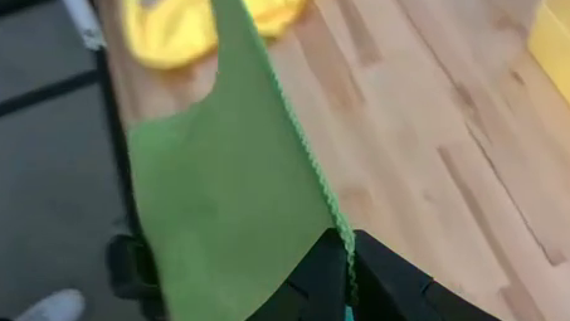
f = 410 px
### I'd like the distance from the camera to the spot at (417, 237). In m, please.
0.402 m

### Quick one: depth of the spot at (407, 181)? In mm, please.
427 mm

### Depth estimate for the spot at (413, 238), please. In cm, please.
40.2 cm

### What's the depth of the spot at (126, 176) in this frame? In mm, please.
473 mm

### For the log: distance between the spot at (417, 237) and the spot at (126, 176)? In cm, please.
32.3 cm

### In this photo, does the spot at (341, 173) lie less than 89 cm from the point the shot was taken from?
yes

